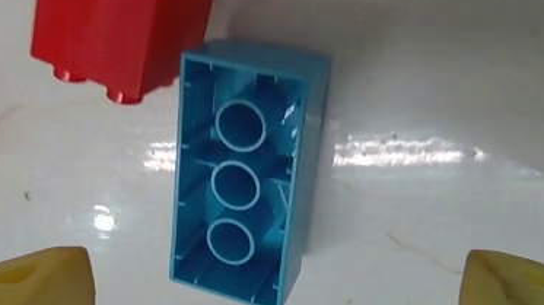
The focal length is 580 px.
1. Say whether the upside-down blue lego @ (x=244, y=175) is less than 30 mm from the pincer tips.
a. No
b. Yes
a. No
